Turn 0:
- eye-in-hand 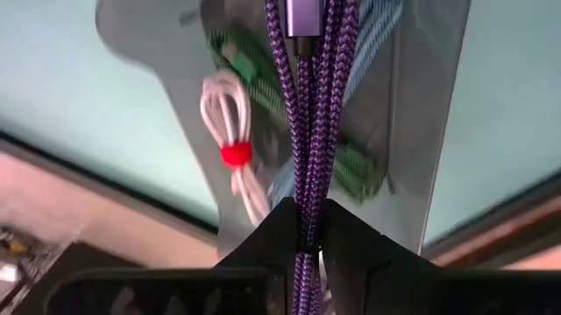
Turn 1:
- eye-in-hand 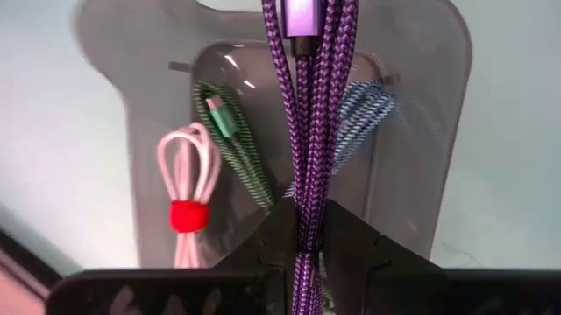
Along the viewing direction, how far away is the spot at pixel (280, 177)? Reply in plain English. I'd estimate 18.8cm.
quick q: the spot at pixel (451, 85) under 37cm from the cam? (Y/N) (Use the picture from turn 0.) Y.
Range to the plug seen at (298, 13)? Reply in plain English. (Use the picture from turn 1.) Somewhere near 7.9cm.
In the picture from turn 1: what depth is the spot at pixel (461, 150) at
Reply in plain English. Roughly 16.3cm.
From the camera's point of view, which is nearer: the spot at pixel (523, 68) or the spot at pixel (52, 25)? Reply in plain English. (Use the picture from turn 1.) Closer: the spot at pixel (523, 68)
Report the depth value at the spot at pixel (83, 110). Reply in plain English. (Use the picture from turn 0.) The spot at pixel (83, 110) sits about 24.5cm away.
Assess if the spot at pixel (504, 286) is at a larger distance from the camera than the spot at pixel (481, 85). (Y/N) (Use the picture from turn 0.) N.
